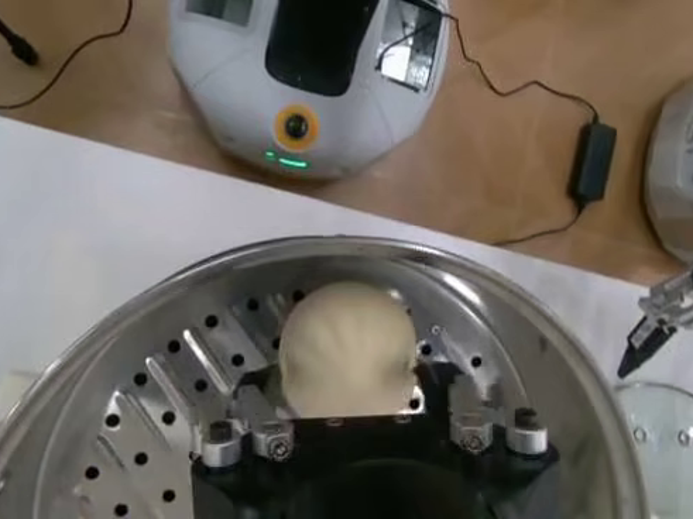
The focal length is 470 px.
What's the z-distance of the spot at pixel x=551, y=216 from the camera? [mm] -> About 1341 millimetres.
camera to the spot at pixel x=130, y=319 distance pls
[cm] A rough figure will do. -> The camera is 16 centimetres from the spot at pixel x=130, y=319.
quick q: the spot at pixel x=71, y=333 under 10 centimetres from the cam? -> no
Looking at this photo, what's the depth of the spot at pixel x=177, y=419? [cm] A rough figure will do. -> Approximately 24 centimetres.
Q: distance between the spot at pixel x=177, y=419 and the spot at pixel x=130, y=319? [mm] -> Estimated: 95 millimetres.
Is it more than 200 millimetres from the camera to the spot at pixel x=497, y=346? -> yes
